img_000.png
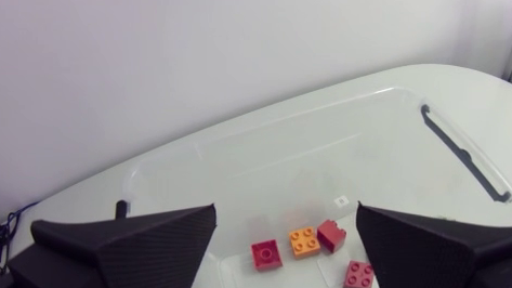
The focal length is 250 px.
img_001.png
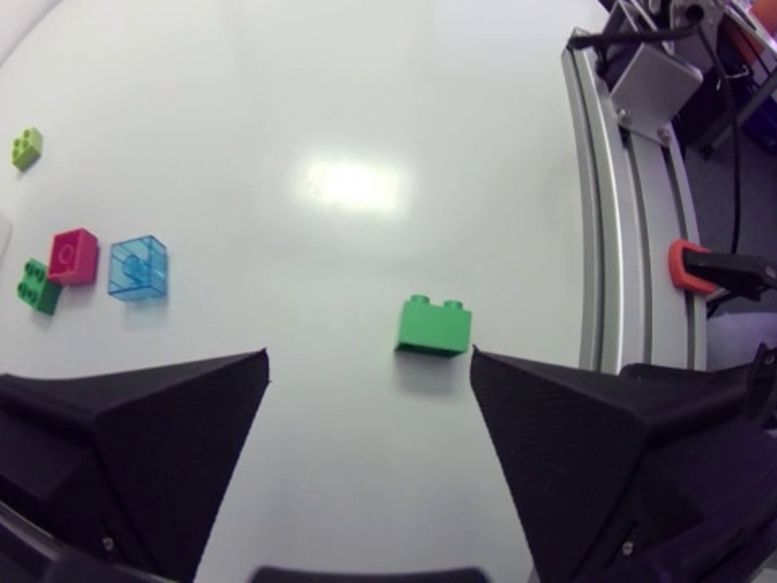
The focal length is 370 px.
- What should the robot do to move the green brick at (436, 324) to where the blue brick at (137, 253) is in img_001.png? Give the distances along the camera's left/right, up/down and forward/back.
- 164 millimetres left, 33 millimetres up, 23 millimetres forward
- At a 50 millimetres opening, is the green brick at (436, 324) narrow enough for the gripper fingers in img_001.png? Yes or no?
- yes
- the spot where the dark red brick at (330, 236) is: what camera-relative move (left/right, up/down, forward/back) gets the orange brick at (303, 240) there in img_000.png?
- 31 millimetres right, 8 millimetres up, 9 millimetres back
